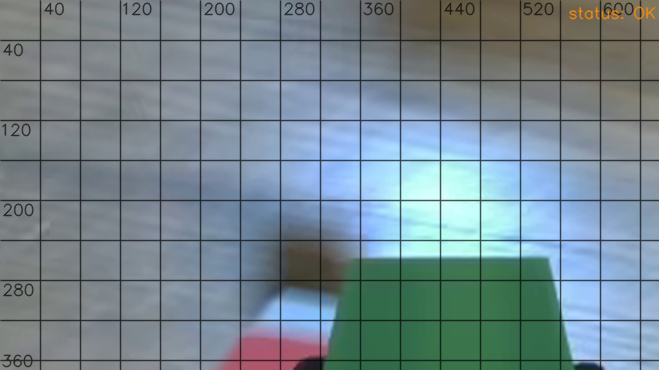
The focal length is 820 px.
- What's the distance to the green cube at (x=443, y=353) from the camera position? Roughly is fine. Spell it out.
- nine centimetres
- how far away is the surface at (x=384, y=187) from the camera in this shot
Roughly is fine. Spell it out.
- twenty-two centimetres
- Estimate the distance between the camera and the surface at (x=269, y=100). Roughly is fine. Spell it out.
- twenty-two centimetres
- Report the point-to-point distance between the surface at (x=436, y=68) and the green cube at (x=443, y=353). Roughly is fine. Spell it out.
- thirteen centimetres
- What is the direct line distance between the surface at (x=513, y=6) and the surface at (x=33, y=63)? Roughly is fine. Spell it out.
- thirteen centimetres
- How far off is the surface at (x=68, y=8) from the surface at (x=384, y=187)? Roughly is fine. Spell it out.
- ten centimetres
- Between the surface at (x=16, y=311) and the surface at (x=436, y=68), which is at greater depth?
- the surface at (x=16, y=311)
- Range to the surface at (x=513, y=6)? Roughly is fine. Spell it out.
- twenty centimetres
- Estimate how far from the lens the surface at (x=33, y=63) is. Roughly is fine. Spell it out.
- twenty-three centimetres
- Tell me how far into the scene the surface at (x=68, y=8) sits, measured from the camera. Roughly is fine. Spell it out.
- twenty-three centimetres
